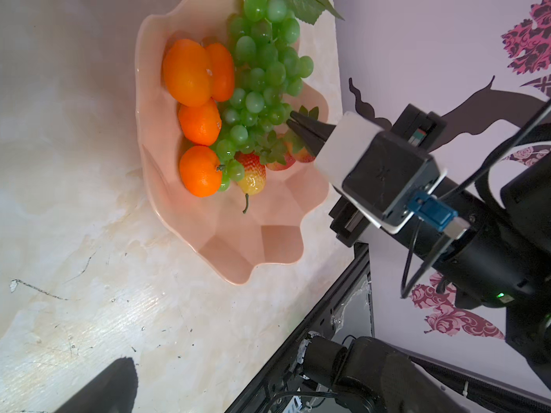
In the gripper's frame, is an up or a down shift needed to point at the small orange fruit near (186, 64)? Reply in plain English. In the tool frame, pointing straight at the small orange fruit near (186, 64) requires the gripper to move up.
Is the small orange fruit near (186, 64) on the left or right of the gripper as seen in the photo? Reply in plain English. Compared with the jaws, the small orange fruit near (186, 64) is off to the left.
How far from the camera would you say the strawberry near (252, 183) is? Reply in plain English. The estimated depth of the strawberry near (252, 183) from the camera is 28.2 cm.
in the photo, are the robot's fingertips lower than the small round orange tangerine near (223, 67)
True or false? True.
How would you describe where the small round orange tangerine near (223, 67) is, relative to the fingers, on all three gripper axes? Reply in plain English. For the tool tip to get to the small round orange tangerine near (223, 67), move it 2.7 cm to the left, 9.9 cm up and 19.3 cm forward.
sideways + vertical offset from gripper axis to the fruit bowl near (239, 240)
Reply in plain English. To line the gripper up with the fruit bowl near (239, 240) in its own frame, it should move 1.7 cm to the left and 4.9 cm down.
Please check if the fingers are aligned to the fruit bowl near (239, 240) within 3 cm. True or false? False.
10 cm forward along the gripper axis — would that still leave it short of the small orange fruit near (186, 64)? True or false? True.
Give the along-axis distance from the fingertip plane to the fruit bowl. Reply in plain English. The fruit bowl lies ahead of the gripper tips, along the gripper axis, by 17.7 cm.
